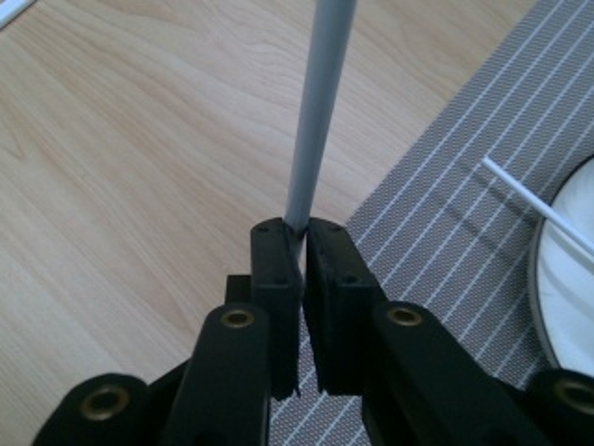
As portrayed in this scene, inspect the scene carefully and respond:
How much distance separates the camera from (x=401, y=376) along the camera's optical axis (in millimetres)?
61

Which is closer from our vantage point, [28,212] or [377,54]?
[28,212]

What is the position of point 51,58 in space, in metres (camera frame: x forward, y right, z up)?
(0.242, -0.156, 0.105)

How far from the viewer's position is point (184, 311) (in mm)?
217

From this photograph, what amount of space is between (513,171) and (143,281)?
9.05 inches

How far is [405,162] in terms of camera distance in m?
0.25

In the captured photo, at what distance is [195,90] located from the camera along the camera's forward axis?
24.8 cm

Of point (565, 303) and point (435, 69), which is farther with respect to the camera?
point (435, 69)

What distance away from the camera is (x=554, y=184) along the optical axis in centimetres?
26.0

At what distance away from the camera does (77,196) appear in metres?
0.22

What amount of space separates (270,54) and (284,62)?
1.1cm

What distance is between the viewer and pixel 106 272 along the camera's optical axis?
0.22m

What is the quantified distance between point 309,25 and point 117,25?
125 millimetres

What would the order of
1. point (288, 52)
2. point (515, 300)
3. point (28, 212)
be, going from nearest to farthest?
point (28, 212)
point (515, 300)
point (288, 52)

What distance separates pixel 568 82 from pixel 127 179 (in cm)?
28.8

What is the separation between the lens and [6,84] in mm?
234

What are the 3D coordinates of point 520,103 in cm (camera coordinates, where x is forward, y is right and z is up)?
(27.1, 14.2, 7.7)
